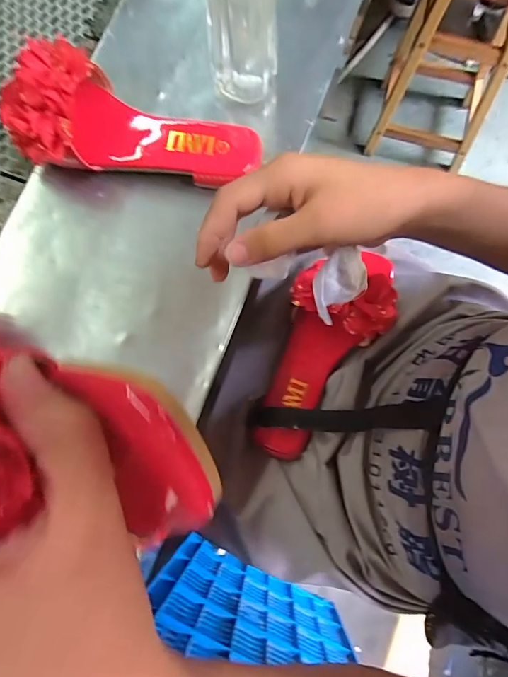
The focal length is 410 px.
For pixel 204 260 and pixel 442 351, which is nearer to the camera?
pixel 204 260

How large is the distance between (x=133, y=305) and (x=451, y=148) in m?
1.182

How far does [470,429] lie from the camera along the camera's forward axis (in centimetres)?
26.7

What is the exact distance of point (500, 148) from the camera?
1.273 meters

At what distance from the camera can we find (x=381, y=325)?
43.6cm

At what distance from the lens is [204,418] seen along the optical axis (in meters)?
0.457

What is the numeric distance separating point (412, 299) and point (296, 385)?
16.6cm

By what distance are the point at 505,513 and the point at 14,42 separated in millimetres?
672

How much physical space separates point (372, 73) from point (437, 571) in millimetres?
1690

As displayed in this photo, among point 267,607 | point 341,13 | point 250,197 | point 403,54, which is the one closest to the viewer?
point 250,197

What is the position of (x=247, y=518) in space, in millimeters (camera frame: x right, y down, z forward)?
(-6, 199, 442)

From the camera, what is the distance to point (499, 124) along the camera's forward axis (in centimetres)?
127.8

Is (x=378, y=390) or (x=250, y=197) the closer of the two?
(x=250, y=197)

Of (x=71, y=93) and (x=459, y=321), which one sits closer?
(x=71, y=93)

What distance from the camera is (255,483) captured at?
455 mm

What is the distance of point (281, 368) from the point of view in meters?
0.504

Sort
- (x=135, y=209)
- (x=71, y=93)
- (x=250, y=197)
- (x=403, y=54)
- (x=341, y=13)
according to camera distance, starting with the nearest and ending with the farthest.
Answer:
(x=250, y=197)
(x=71, y=93)
(x=135, y=209)
(x=341, y=13)
(x=403, y=54)

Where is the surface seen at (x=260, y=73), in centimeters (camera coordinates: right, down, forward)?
(0.7, -27.2, 44.2)

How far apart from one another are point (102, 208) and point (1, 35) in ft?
0.903

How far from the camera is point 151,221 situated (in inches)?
16.90

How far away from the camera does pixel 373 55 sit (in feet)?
4.782

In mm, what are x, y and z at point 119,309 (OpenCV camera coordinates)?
(-129, -27, 403)

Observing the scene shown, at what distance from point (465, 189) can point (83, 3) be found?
507 millimetres
